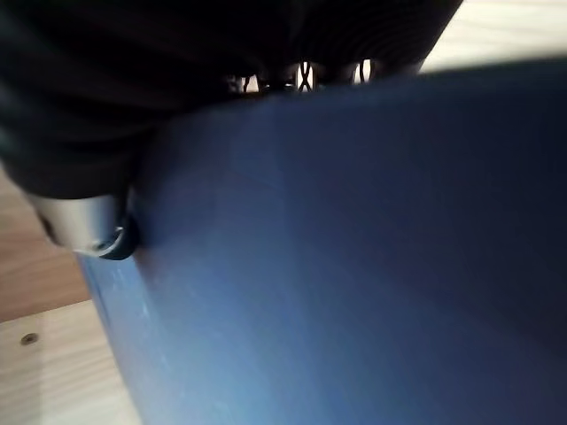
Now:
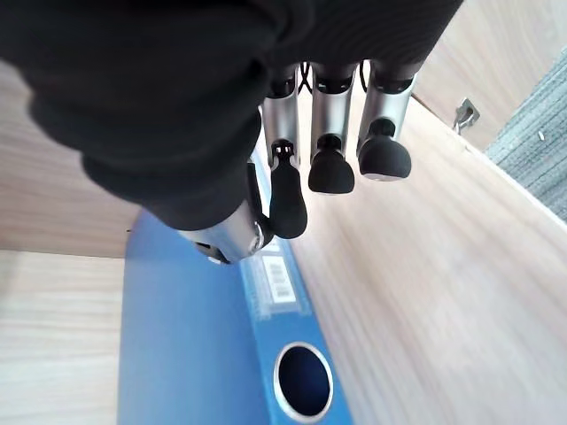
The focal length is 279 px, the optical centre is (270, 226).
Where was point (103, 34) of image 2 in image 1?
on the gripper
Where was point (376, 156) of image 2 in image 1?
moved
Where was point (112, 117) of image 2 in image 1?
on the gripper
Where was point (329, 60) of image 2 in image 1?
on the gripper
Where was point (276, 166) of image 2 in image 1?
moved
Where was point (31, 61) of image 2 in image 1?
on the gripper
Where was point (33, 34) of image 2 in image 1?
on the gripper
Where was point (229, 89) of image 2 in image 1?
on the gripper
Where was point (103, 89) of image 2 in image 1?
on the gripper
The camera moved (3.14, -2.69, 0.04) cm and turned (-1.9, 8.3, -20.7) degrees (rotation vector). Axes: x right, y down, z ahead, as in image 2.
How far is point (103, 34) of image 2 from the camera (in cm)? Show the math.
Match in image 1: it moves with the camera, so can't triangulate
Depth ≈ 4.2 cm
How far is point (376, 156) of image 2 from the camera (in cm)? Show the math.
Match in image 1: it moved, so can't triangulate
Depth ≈ 11.6 cm
